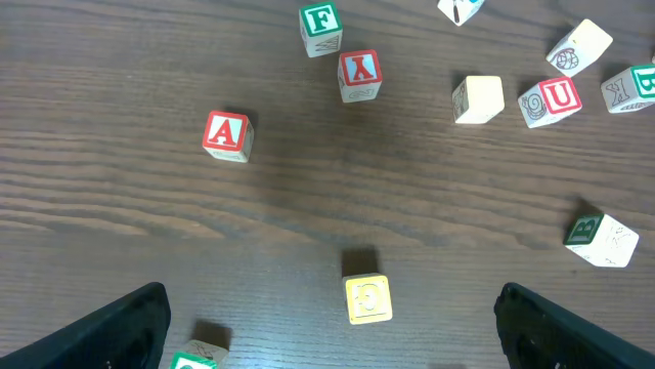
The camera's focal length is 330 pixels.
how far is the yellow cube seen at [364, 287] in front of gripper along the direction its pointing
10.7 cm

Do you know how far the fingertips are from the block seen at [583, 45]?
32.5 cm

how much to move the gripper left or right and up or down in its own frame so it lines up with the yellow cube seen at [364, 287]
2.5 cm to the right; 9.5 cm down

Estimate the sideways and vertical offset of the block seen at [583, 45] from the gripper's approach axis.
21.8 cm to the right; 5.5 cm up

